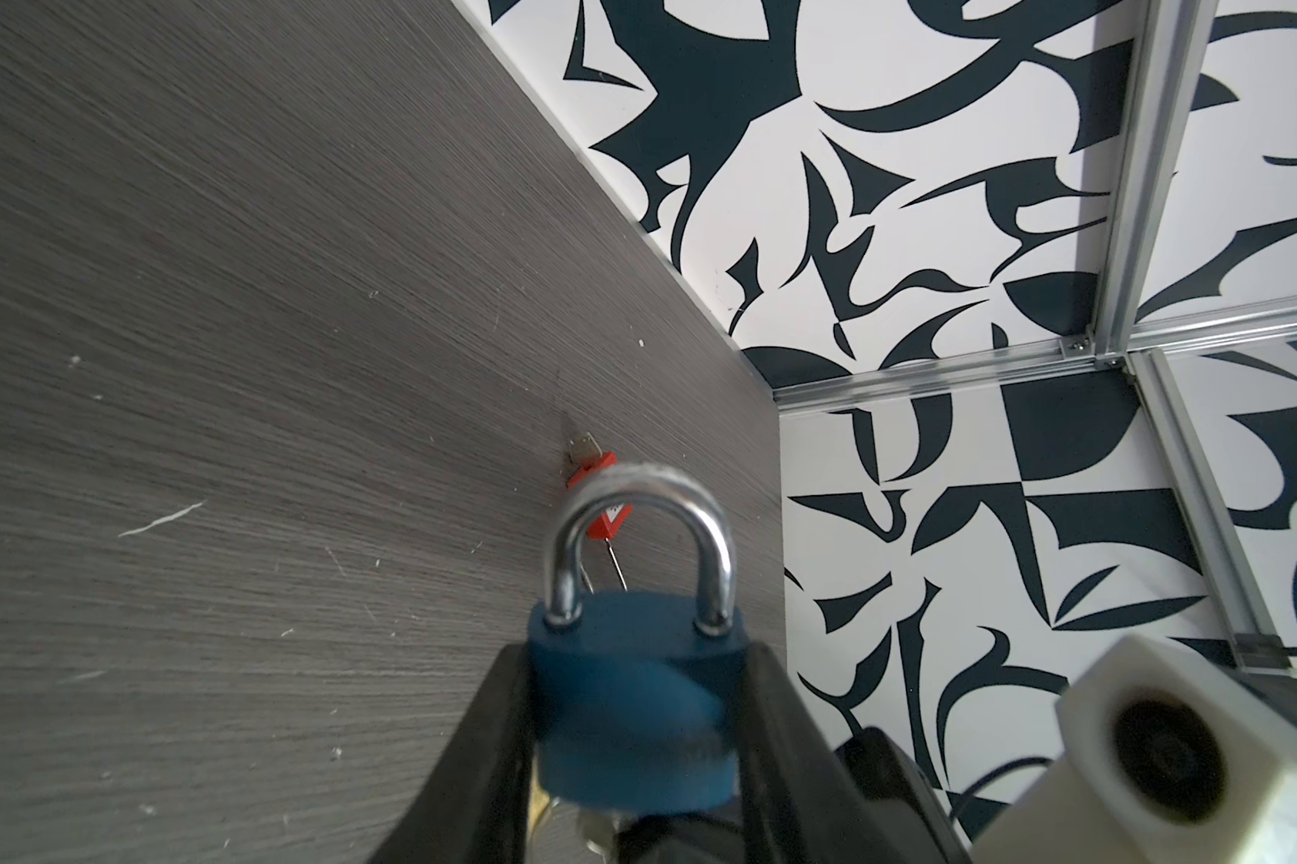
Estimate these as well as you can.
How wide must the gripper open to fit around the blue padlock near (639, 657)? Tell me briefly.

1.4 inches or so.

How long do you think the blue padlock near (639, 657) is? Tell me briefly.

Looks like 2.2 inches.

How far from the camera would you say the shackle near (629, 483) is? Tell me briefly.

Close to 3.1 inches.

